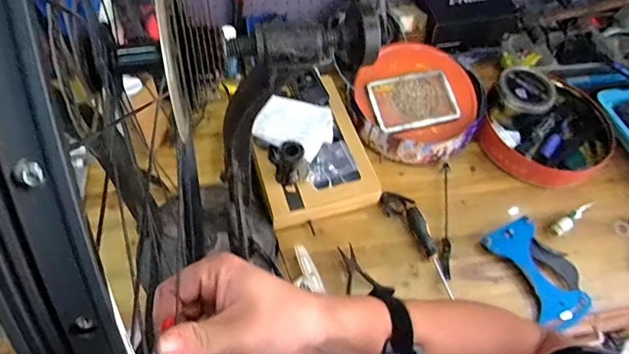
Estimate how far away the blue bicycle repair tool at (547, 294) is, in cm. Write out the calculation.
Opposite edges: (500, 226), (575, 325)
Physical span parallel to the image plane ≈ 23.4 cm
Span in the image = sqrt((575 - 500)^2 + (325 - 226)^2) = 124 px
Focal length ≈ 420 px
Distance from the camera = focal length * physical span / span in the image = 420 * 23.4 / 124 = 79.3 cm
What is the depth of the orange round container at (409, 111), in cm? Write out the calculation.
Opposite edges: (351, 96), (483, 96)
Physical span parallel to the image plane ≈ 29.7 cm
Span in the image = 483 - 351 = 132 px
Distance from the camera = focal length * physical span / span in the image = 420 * 29.7 / 132 = 94.5 cm
